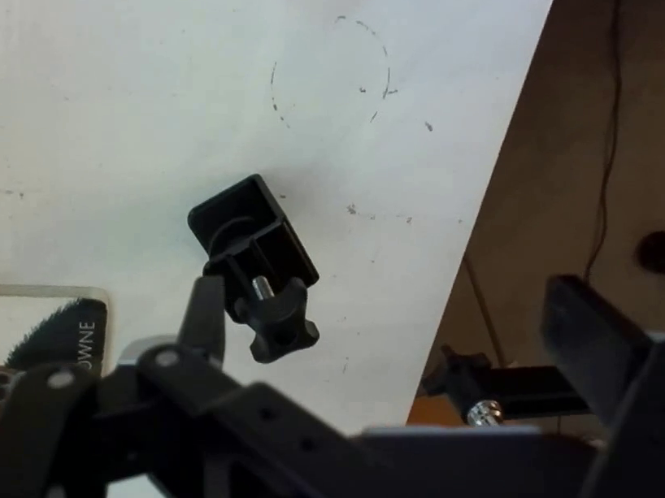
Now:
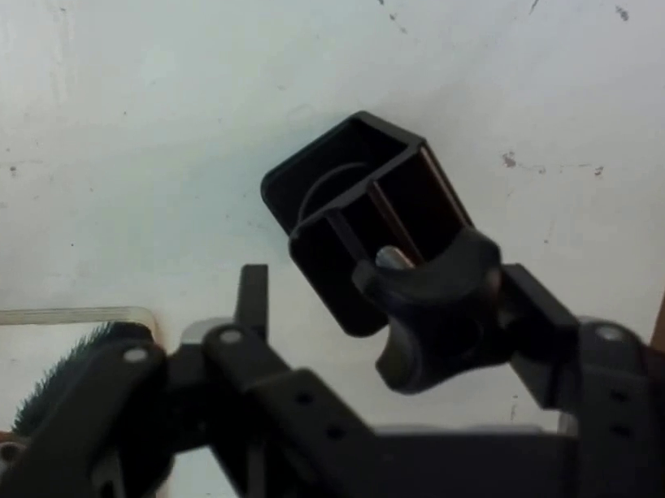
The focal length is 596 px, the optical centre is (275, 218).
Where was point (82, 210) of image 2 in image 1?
[66, 224]
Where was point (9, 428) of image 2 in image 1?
[3, 363]
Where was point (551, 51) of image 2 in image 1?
[382, 146]
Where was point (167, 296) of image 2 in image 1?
[118, 281]
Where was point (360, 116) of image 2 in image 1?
[255, 178]
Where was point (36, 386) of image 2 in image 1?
[25, 336]
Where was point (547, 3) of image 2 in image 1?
[381, 117]
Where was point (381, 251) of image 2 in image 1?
[255, 279]
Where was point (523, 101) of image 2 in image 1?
[363, 174]
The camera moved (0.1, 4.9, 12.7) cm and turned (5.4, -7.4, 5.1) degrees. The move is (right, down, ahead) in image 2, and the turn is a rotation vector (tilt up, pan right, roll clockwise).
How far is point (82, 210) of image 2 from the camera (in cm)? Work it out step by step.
Same point in image 1: (66, 224)
Lens distortion: small
Corrected for the turn = (66, 224) rotated by (-5.4, 7.4, -5.1) degrees = (152, 294)
Shift in y = 294 - 210 = 84 px
Pixels from centre = 294 - 218 = 76 px
Depth = (focal length * move down - pixels from centre * move ahead) / shift = (596 * 4.9 - 76 * 12.7) / 84 = (2920.4 - 965.2) / 84 = 1955.2 / 84 = 23.3 cm
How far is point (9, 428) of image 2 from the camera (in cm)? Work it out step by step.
Same point in image 1: (3, 363)
Lens distortion: small
Corrected for the turn = (3, 363) rotated by (-5.4, 7.4, -5.1) degrees = (101, 436)
Shift in x = 101 - 9 = 92 px
Pixels from centre = 101 - 275 = -174 px
Depth = (focal length * move right - pixels from centre * move ahead) / shift = (596 * 0.1 - (-174) * 12.7) / 92 = (59.6 - (-2209.8)) / 92 = 2269.4 / 92 = 24.7 cm
